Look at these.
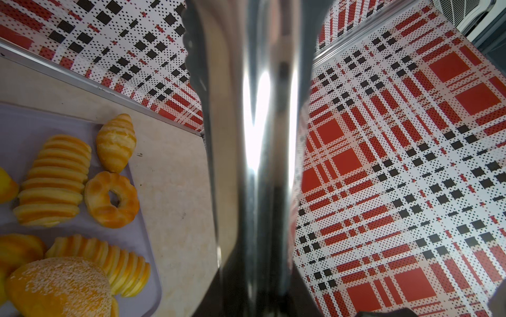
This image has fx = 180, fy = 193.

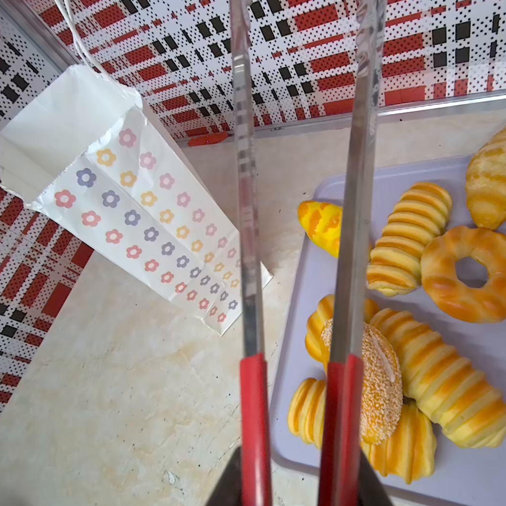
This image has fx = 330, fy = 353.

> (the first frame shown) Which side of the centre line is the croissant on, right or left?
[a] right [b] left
[b]
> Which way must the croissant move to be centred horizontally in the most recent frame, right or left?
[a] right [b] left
[b]
